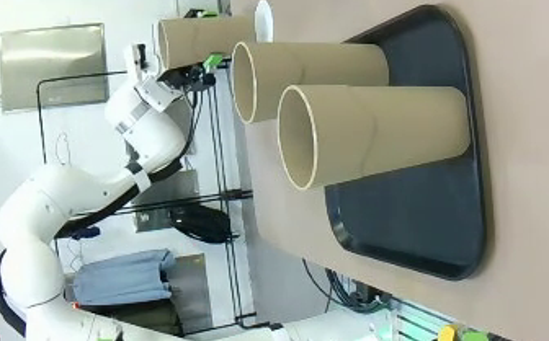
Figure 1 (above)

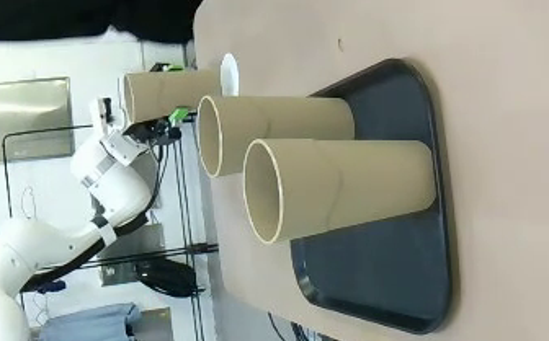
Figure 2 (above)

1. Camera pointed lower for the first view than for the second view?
yes
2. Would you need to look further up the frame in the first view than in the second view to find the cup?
yes
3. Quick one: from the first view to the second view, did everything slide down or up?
down
